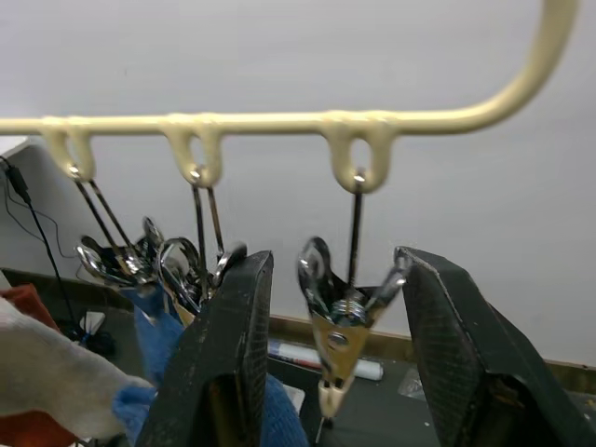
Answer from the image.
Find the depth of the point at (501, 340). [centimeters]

about 6.4 centimeters

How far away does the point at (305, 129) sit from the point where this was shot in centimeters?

about 14.8 centimeters

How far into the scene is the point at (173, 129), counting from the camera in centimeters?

about 15.3 centimeters

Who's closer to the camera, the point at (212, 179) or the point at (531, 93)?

the point at (531, 93)

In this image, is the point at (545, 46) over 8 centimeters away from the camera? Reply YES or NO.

YES

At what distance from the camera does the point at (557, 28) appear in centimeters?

about 11.9 centimeters

